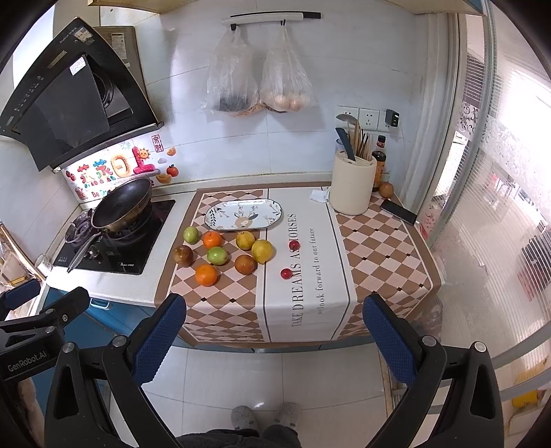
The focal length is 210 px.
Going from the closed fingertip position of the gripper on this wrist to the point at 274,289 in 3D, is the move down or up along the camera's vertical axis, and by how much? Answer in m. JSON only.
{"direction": "down", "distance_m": 0.113}

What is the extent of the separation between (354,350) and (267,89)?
4.471ft

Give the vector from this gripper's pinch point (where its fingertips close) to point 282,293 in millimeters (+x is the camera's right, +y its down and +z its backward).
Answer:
(20, 119, -421)

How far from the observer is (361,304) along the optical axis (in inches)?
20.87

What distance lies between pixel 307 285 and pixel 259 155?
549 millimetres

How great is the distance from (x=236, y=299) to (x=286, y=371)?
2.576 ft

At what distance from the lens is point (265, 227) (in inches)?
27.80

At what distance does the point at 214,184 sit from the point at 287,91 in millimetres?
520

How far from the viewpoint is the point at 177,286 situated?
1.889 ft

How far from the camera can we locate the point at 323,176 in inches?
35.01

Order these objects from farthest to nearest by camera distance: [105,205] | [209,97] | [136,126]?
[105,205] → [136,126] → [209,97]

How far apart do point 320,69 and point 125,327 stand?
1.46 metres

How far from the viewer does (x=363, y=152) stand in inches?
25.30

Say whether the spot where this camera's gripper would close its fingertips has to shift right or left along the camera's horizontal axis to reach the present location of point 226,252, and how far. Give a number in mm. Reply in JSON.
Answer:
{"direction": "left", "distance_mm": 143}

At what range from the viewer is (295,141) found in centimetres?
78.2

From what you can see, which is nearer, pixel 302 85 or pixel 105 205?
pixel 302 85

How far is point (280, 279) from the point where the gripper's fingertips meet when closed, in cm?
46.0

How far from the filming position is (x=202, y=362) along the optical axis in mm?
1063

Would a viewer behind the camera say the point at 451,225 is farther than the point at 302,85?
Yes

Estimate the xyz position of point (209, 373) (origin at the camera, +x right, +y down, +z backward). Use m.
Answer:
(-0.379, 0.815, -1.019)

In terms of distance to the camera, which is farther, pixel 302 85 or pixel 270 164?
pixel 270 164

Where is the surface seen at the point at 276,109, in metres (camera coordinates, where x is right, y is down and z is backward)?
(0.005, -0.415, -0.623)

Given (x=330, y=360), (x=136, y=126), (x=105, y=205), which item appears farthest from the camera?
(x=330, y=360)

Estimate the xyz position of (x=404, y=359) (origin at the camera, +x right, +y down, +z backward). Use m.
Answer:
(0.051, 0.049, -0.061)

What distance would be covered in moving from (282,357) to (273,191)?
91.3cm

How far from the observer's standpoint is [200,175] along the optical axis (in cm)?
88.7

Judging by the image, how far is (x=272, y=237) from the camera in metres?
0.69
